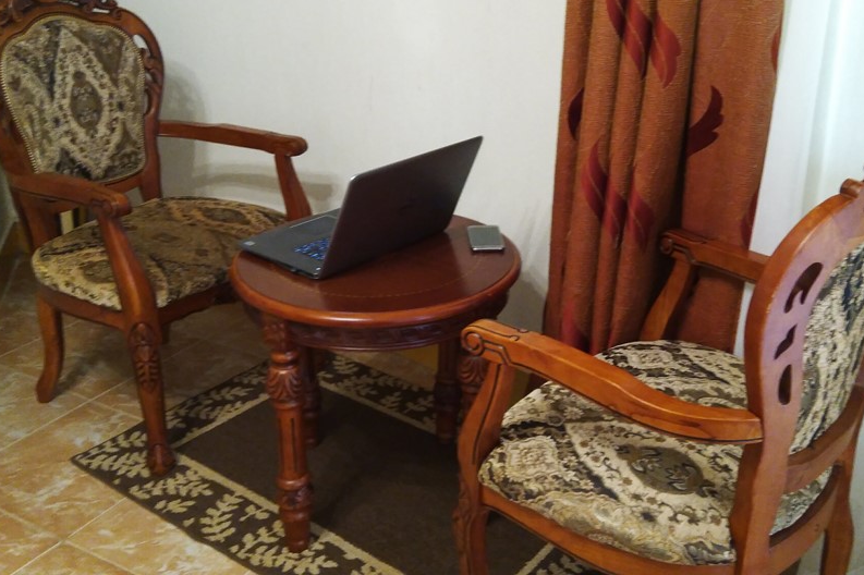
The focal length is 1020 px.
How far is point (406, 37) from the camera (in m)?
2.40
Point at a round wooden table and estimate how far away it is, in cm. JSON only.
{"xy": [366, 325], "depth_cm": 171.3}
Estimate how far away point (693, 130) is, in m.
1.86
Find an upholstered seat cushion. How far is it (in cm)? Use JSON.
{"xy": [633, 461], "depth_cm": 156.3}
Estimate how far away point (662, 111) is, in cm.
181.8
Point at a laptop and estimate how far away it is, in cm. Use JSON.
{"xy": [374, 215], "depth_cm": 180.2}
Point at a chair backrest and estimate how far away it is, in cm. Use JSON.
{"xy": [839, 300], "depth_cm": 137.5}
